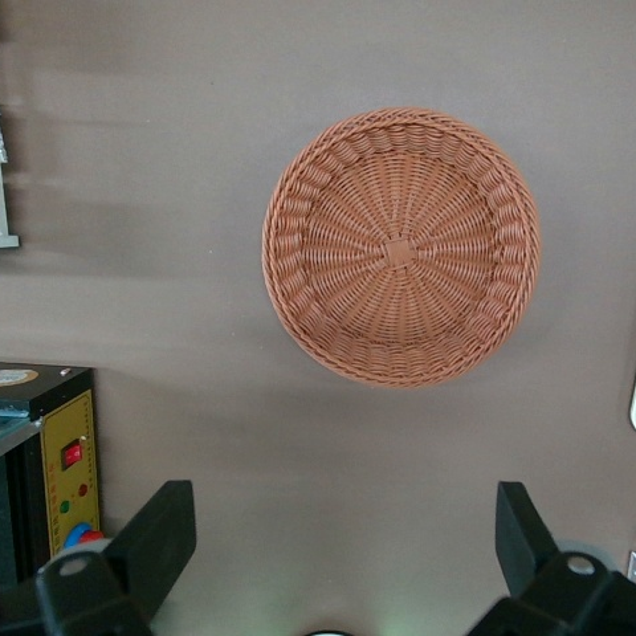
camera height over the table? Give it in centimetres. The lens's height over the table is 60.0 cm.
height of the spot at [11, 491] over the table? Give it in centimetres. Measured up from the table, the spot at [11, 491] is at 13.7 cm.
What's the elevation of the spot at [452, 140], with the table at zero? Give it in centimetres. Relative to the table, the height of the spot at [452, 140] is 4.4 cm.
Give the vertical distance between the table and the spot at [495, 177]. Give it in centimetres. The spot at [495, 177] is 4.3 cm above the table.
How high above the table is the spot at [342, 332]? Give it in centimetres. The spot at [342, 332] is 1.6 cm above the table.
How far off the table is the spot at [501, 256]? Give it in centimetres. Measured up from the table, the spot at [501, 256] is at 2.5 cm.
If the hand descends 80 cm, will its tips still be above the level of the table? Nope.
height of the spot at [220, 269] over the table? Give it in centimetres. Measured up from the table, the spot at [220, 269] is at 0.0 cm.
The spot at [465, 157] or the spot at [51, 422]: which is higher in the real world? Of the spot at [465, 157] and the spot at [51, 422], the spot at [51, 422] is higher.
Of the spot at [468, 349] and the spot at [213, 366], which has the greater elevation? The one that's higher is the spot at [468, 349].
